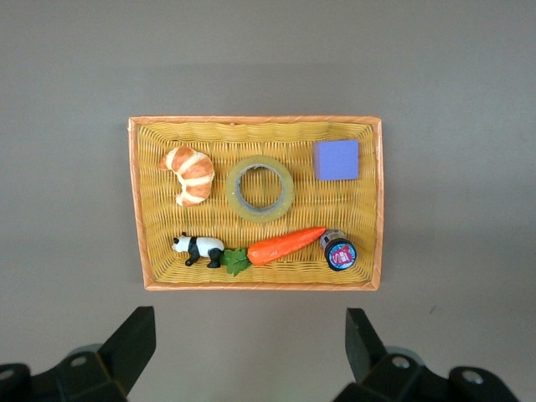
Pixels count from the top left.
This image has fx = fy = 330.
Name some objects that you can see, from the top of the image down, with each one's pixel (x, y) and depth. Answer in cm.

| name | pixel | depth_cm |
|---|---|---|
| purple cube | [333, 160] | 50.7 |
| toy croissant | [194, 170] | 52.5 |
| wicker basket | [356, 208] | 57.1 |
| tape roll | [246, 211] | 54.3 |
| toy panda | [197, 247] | 56.2 |
| orange toy carrot | [261, 253] | 56.2 |
| small black-lidded jar | [340, 254] | 50.7 |

